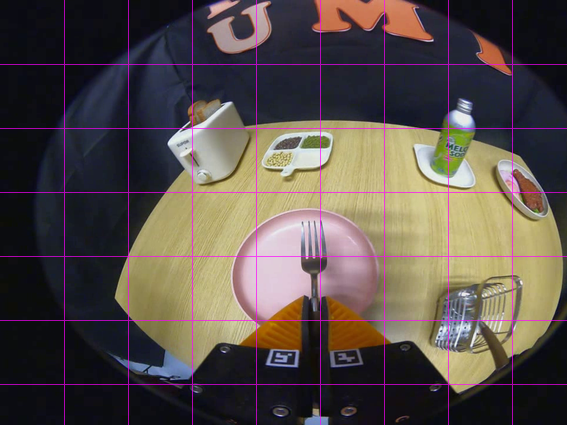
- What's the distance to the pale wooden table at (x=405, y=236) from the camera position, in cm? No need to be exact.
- around 24 cm
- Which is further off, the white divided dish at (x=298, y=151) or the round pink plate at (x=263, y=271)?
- the white divided dish
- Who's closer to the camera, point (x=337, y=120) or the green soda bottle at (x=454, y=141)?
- the green soda bottle at (x=454, y=141)
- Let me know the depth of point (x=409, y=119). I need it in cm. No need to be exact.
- around 45 cm
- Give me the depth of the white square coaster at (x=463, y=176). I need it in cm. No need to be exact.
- around 26 cm
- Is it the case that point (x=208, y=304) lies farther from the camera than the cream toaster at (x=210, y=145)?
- no
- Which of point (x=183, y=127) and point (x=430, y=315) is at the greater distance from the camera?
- point (x=183, y=127)
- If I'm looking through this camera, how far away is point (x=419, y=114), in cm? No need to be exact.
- around 42 cm
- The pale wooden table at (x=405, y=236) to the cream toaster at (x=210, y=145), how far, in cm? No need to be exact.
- around 41 cm
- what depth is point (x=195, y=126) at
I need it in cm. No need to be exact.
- around 36 cm
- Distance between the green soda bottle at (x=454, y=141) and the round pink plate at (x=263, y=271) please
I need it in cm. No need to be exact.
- around 40 cm
